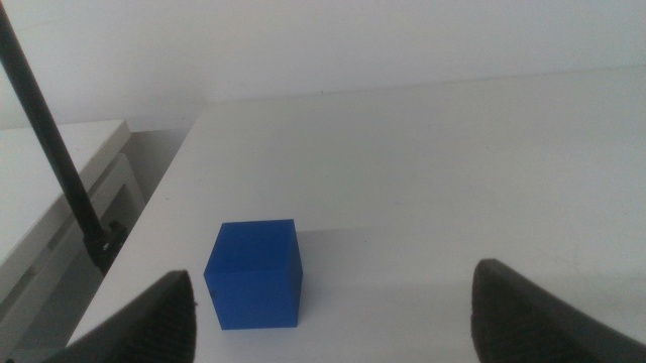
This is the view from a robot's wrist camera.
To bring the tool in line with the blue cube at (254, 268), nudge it left.
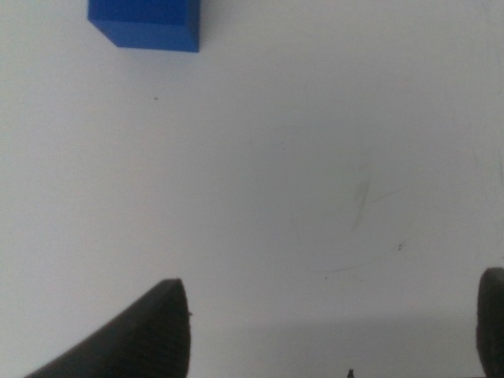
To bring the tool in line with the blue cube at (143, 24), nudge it left.
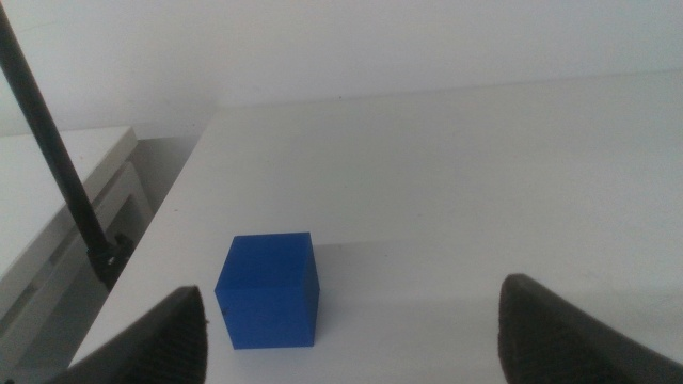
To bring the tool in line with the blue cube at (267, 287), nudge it left.
